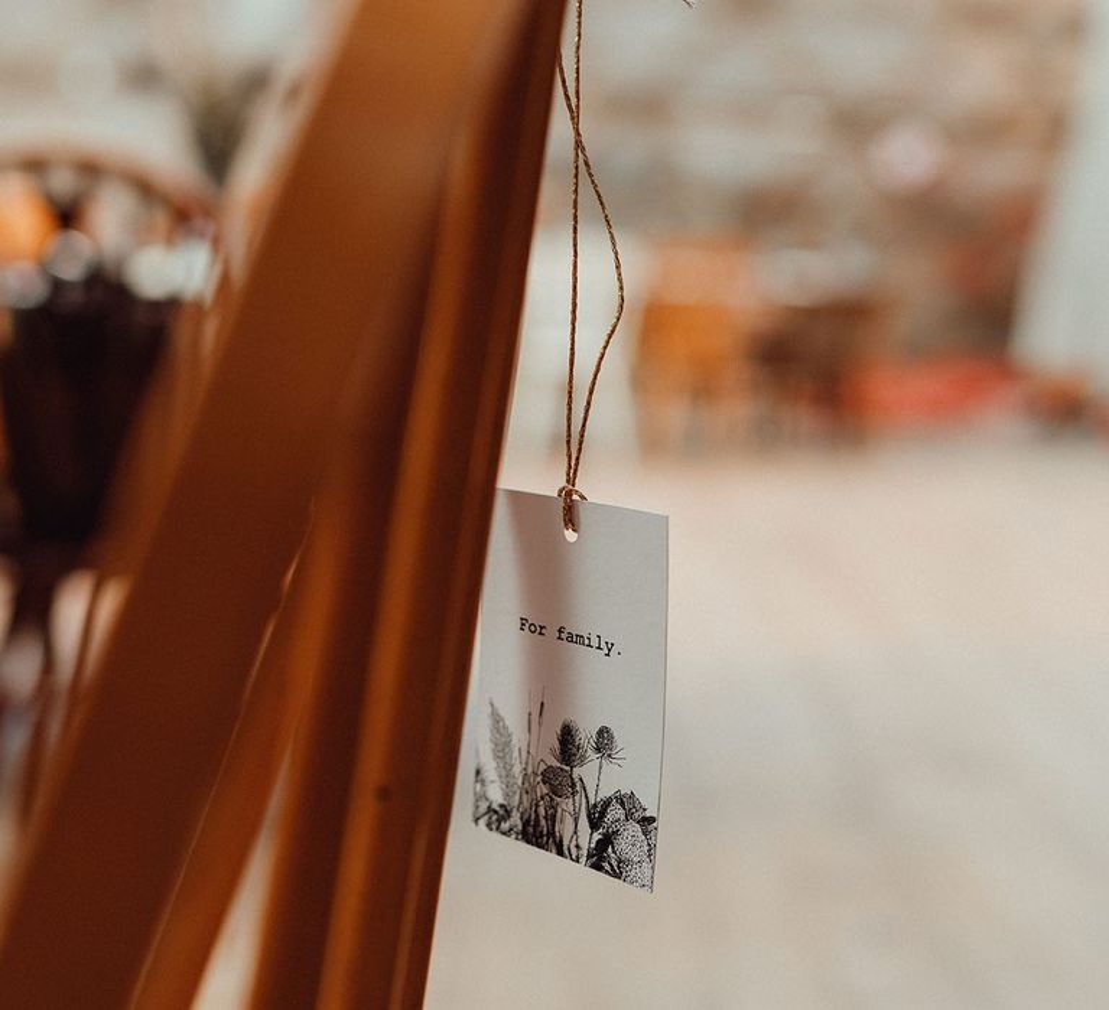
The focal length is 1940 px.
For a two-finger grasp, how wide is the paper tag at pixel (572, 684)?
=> Probably around 0.045 m.
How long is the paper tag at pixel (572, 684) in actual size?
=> I'd say 0.087 m.
